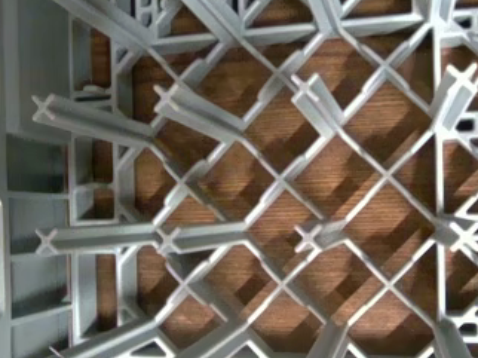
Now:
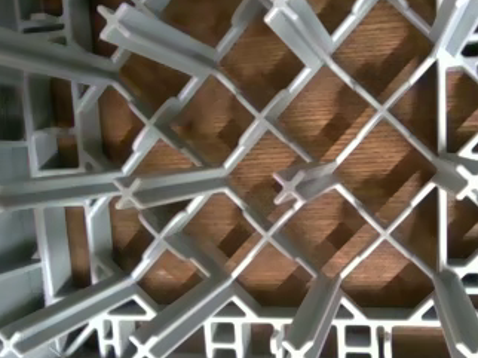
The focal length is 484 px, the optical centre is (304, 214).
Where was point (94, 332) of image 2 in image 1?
out of view
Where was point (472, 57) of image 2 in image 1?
[465, 131]
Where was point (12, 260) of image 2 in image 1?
[46, 302]
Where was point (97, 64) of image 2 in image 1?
[137, 129]
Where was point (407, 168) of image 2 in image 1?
[409, 227]
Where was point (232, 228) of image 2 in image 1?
[249, 277]
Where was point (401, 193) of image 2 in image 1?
[404, 249]
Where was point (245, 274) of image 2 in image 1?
[260, 320]
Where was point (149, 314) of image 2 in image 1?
[168, 355]
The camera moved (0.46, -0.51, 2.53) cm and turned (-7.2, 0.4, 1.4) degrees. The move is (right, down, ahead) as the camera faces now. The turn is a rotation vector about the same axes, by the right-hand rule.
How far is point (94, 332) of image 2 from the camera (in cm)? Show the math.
In image 1: out of view, so can't triangulate
Depth by eye ≈ 26.4 cm
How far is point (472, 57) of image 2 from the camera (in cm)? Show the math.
In image 1: (465, 131)
Lens distortion: small
With the camera's turn undone = (465, 131) rotated by (7.2, -0.4, -1.4) degrees = (463, 63)
Shift in x = 463 − 472 = -9 px, too small to triangulate
Depth by eye ≈ 20.0 cm
